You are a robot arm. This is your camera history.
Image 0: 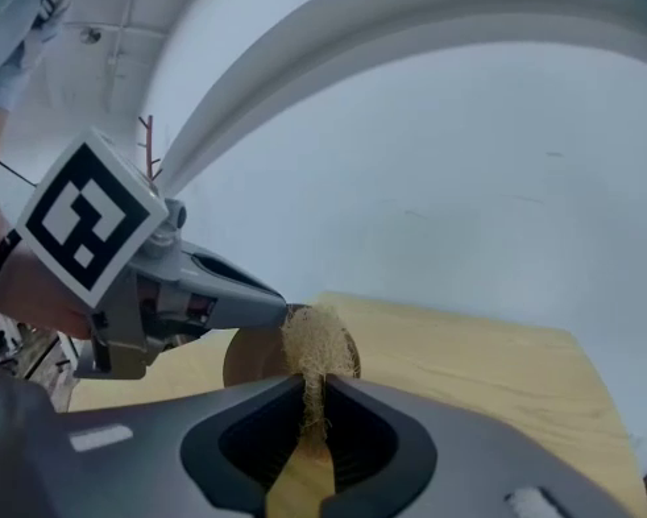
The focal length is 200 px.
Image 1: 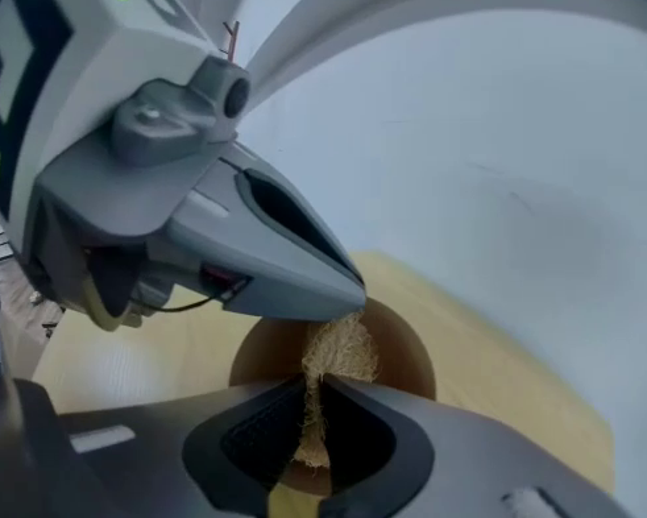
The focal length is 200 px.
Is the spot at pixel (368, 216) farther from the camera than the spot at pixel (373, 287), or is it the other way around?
the spot at pixel (368, 216)
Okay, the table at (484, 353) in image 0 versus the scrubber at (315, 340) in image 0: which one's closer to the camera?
the scrubber
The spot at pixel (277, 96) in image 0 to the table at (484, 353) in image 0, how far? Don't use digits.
thirty-three inches
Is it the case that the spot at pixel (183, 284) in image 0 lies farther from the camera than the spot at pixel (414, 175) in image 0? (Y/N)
N
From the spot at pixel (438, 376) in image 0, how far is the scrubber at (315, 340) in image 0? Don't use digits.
seven inches
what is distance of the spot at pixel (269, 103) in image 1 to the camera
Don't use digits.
forty inches
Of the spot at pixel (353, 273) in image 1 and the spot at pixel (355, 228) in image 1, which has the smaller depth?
the spot at pixel (353, 273) in image 1
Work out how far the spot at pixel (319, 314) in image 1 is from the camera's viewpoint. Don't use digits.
three inches
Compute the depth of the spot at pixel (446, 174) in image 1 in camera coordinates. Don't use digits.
thirteen inches
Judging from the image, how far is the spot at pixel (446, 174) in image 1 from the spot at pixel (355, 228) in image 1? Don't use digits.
eleven inches
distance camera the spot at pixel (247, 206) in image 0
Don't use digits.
twenty-nine inches
